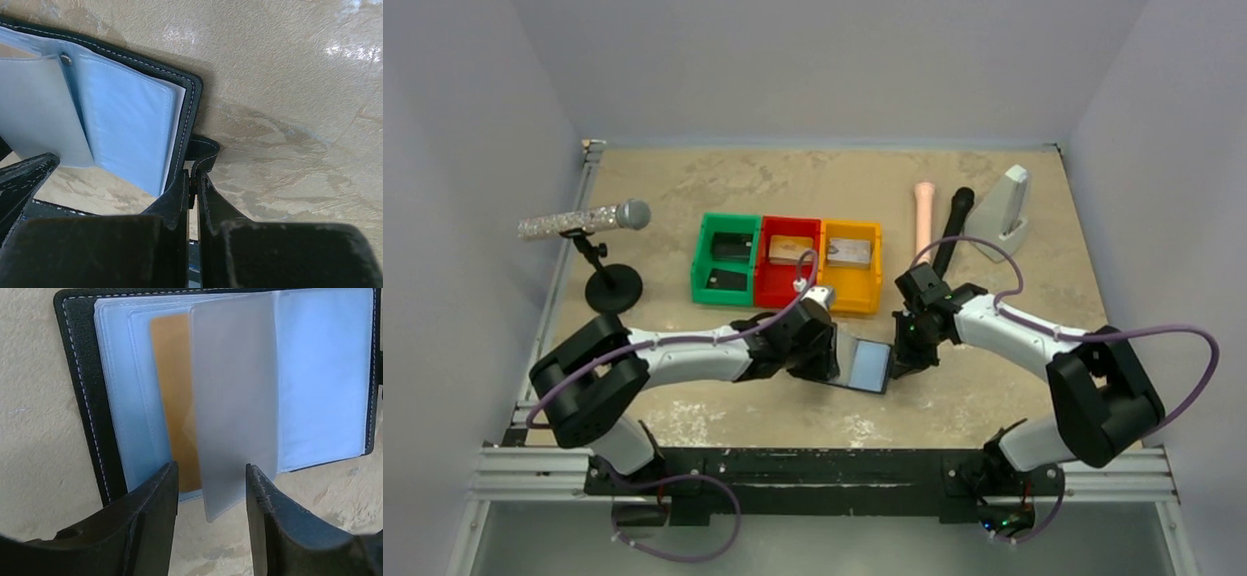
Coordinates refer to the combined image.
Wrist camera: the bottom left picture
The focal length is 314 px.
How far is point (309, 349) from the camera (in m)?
0.160
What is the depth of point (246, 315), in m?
0.142
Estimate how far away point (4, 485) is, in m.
0.128
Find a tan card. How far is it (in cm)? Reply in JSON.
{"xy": [170, 383], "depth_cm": 13.6}
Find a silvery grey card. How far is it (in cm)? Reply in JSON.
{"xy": [236, 400], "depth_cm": 15.1}
